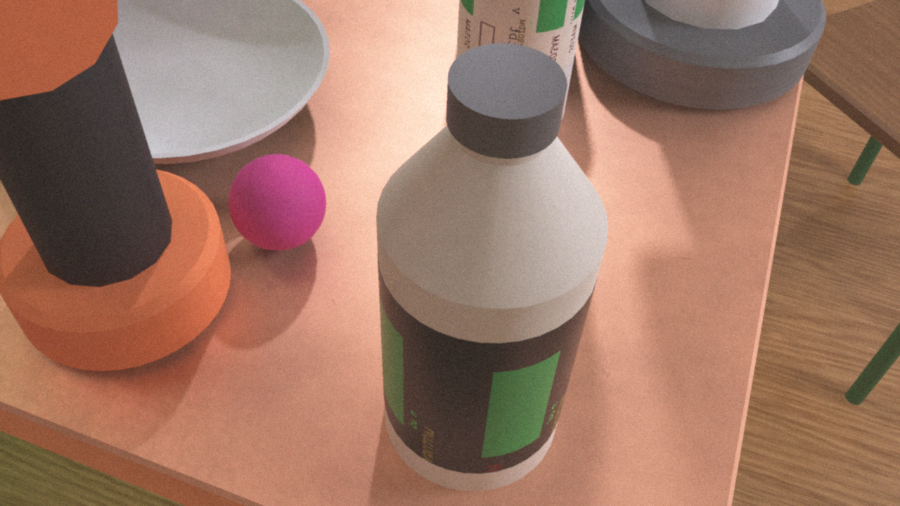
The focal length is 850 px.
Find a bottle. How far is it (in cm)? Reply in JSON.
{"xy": [486, 275], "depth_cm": 22.5}
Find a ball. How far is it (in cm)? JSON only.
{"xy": [277, 202], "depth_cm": 35.7}
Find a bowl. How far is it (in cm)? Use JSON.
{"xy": [218, 70], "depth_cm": 46.3}
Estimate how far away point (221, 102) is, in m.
0.45
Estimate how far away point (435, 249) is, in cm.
22.8
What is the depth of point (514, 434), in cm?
28.7
